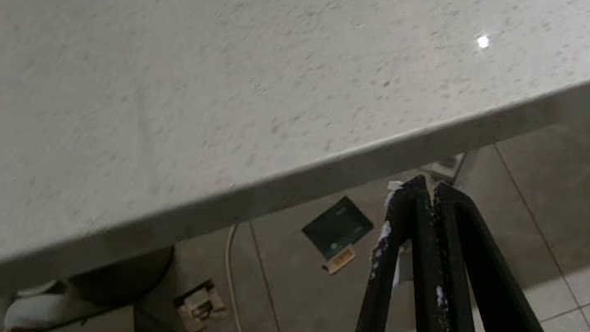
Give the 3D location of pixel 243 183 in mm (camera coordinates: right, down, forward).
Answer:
(-26, 10, 297)

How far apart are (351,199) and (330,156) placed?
98.1cm

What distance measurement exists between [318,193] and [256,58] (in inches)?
3.60

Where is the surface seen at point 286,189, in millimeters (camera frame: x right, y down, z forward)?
(-4, 13, 306)

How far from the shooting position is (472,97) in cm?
30.4

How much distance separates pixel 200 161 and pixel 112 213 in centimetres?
5.3

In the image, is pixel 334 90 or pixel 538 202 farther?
pixel 538 202

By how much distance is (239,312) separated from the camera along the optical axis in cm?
116.6

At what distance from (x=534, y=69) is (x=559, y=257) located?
3.102 feet

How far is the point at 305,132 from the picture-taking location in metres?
0.31

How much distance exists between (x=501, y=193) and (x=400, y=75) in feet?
3.25

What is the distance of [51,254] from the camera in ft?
0.98

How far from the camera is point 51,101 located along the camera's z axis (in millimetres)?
345

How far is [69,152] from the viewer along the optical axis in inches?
12.73

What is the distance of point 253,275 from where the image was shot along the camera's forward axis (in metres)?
1.21

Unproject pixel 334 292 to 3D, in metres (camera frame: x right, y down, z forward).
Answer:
(0.086, 0.274, 1.155)

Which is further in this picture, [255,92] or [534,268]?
[534,268]

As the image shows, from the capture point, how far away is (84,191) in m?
0.31

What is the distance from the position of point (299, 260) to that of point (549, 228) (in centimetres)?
57.2

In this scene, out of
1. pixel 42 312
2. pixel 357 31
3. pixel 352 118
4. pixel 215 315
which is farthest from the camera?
pixel 215 315

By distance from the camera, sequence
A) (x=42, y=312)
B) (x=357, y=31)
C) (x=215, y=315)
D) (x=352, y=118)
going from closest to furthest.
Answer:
(x=352, y=118), (x=357, y=31), (x=42, y=312), (x=215, y=315)

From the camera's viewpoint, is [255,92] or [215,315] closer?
[255,92]

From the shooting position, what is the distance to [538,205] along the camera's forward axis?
117.6 cm
